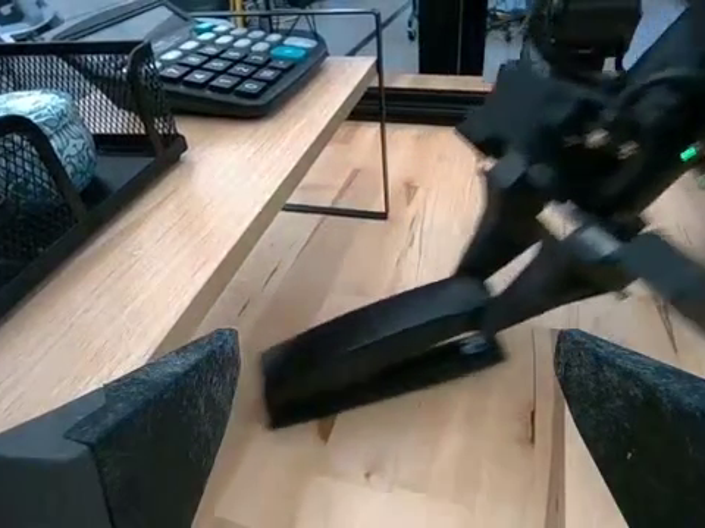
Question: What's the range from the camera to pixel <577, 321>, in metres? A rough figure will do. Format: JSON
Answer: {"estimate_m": 0.33}

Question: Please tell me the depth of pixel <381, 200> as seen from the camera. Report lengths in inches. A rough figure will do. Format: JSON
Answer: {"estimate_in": 19}

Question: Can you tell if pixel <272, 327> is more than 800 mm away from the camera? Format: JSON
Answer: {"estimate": false}

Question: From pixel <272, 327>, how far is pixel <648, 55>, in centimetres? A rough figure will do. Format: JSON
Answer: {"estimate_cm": 28}

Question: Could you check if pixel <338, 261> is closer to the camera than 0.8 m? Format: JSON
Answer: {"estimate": true}

